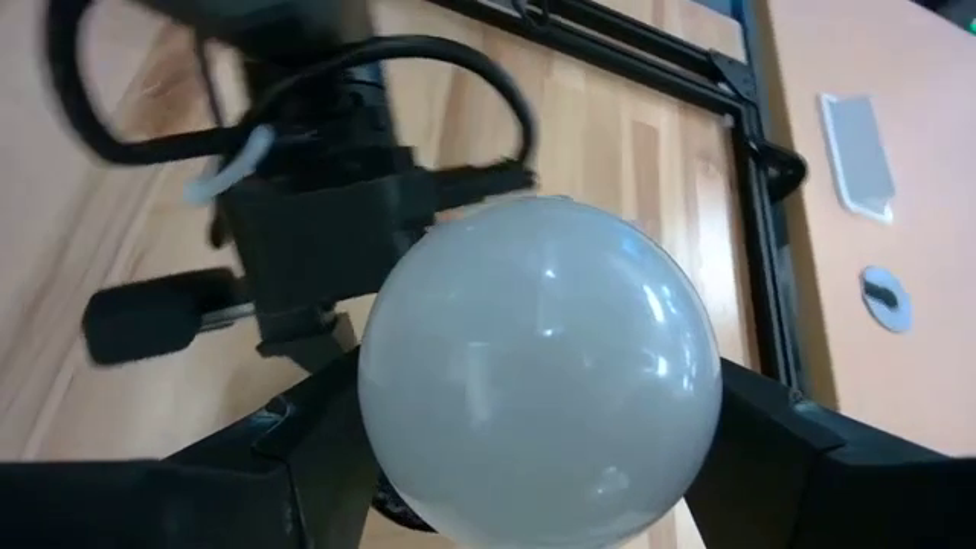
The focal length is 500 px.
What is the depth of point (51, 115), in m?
0.329
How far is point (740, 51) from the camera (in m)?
0.638
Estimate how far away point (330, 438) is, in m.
0.069
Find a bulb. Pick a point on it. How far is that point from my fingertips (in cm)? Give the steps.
Where the fingertips would meet: at (534, 354), depth ≈ 10.9 cm
Bulb: at (540, 378), depth ≈ 7.0 cm
Forward = object depth - fingertip depth = 7.0 - 10.9 = -3.9 cm
Right of the fingertips ≈ -0.3 cm
Down from the fingertips ≈ -0.3 cm
Straight-line distance = √(forward² + right² + down²) = √((-3.9)² + (-0.3)² + (-0.3)²) = 3.9 cm
